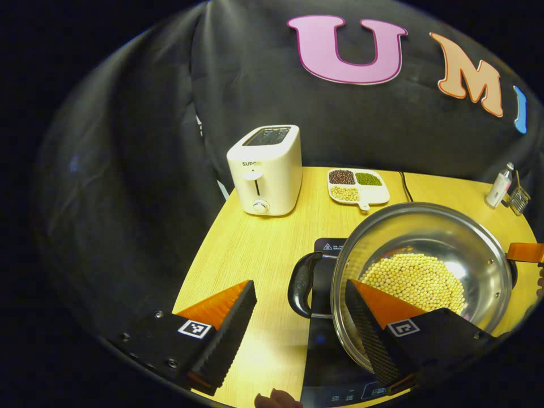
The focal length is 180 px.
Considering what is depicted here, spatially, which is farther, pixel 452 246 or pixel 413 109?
pixel 413 109

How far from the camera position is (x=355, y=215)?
36.0cm

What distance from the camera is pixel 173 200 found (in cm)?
53.2

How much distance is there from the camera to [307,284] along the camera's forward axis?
5.89 inches

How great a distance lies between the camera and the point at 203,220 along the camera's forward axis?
0.67 m

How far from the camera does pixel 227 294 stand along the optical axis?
0.12m

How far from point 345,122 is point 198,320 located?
21.05 inches

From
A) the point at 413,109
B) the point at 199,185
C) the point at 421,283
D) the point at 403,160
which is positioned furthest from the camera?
the point at 199,185

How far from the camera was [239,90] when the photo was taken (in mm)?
424

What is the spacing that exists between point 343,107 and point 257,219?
1.283ft

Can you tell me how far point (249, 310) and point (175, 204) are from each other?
0.53 metres

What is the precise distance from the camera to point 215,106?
0.47 m

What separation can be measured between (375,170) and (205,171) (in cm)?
58.1

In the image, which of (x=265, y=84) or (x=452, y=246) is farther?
(x=265, y=84)

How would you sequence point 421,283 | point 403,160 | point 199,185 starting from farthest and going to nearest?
1. point 199,185
2. point 403,160
3. point 421,283

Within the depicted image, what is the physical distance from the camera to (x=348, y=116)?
405 millimetres

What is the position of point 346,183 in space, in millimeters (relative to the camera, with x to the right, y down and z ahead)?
(188, -60, 431)

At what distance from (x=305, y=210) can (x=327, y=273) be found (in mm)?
194

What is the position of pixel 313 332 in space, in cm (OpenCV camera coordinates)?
(4.1, 17.2, 15.8)

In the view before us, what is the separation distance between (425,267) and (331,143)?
43.7 centimetres

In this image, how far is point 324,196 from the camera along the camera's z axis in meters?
0.42

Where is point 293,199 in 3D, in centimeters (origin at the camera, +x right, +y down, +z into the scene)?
(4.6, -1.0, 38.0)

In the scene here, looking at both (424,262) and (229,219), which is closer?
(424,262)
